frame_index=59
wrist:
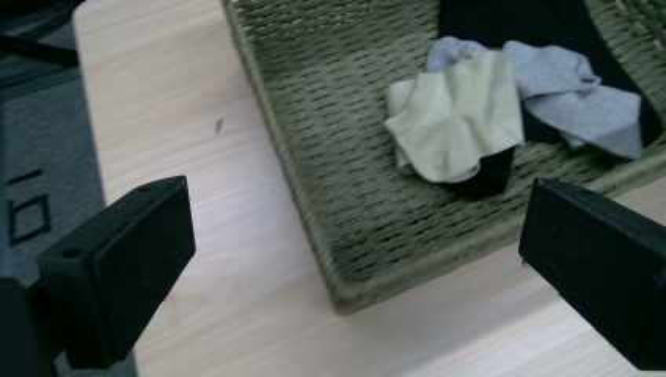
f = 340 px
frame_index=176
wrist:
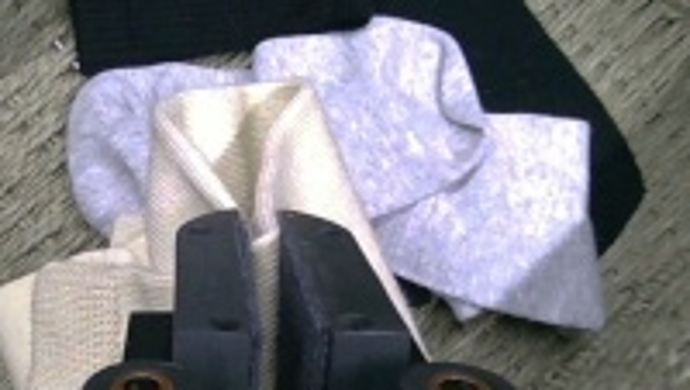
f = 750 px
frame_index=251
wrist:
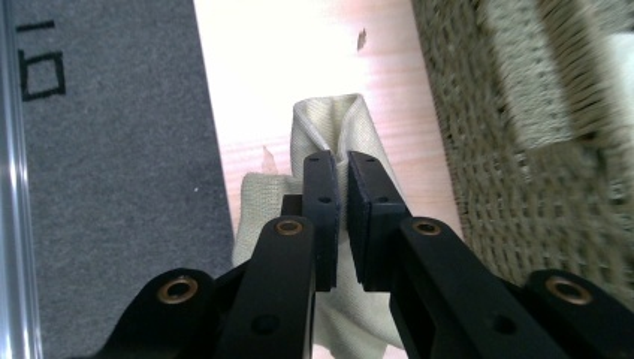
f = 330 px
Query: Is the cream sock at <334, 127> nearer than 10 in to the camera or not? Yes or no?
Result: Yes
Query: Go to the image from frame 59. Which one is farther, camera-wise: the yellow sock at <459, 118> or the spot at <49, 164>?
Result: The spot at <49, 164>
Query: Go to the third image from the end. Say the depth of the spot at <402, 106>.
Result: 11 in
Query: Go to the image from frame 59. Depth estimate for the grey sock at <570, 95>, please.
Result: 11 in
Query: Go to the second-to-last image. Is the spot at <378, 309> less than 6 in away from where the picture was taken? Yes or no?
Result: Yes
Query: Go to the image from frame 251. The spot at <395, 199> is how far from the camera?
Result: 3 in
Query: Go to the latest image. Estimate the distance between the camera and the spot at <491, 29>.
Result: 6 in
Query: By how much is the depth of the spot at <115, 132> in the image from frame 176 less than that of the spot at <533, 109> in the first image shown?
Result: 2 in
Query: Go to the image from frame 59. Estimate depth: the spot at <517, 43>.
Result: 13 in
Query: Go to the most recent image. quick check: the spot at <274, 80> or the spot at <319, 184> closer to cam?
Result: The spot at <319, 184>
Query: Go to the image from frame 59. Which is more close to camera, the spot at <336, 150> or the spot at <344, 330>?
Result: The spot at <344, 330>
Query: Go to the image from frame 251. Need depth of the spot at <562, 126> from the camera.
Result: 5 in
